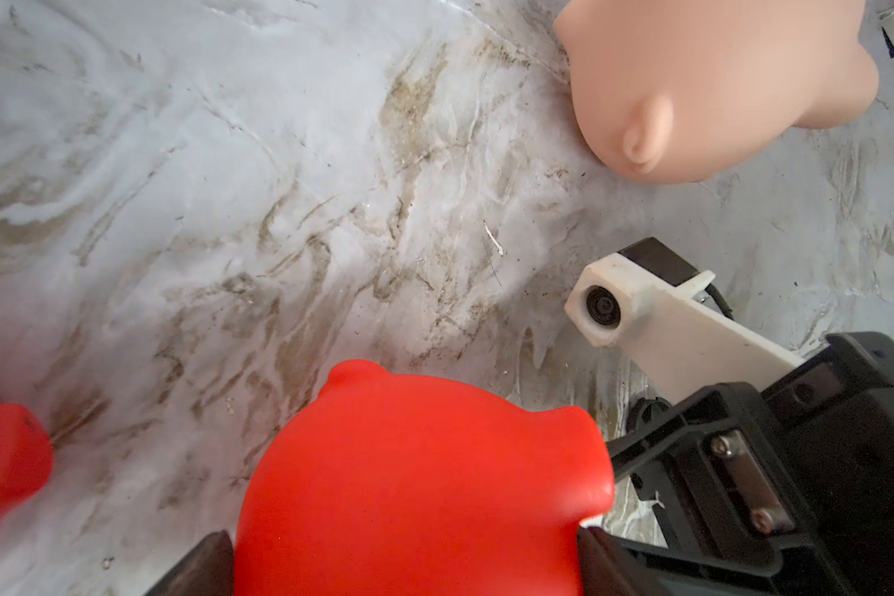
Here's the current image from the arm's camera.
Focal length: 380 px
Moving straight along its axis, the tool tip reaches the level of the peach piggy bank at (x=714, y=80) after 4.4 in.
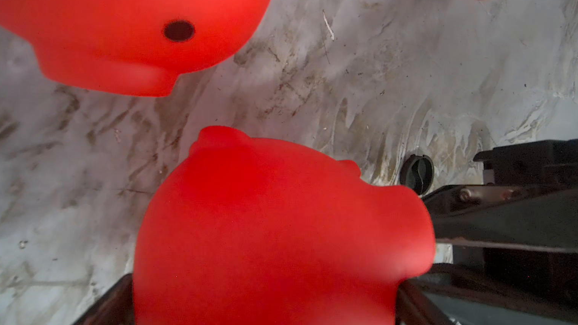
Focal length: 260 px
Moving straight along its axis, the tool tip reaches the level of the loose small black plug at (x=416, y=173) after 4.8 in.
